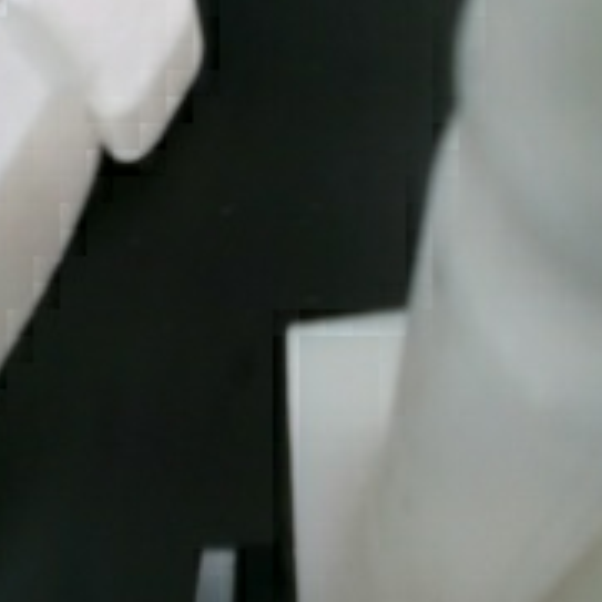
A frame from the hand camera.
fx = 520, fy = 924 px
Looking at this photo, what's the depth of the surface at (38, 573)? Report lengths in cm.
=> I'd say 13.1 centimetres.
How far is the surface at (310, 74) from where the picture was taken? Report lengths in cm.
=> The surface at (310, 74) sits about 16.5 centimetres away.
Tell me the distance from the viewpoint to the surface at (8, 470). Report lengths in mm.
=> Maybe 138 millimetres.
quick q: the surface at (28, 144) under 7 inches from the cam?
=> Yes
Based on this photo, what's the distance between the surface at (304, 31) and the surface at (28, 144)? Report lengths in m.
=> 0.084 metres
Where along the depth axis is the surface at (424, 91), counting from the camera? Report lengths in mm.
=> 160 millimetres or so.
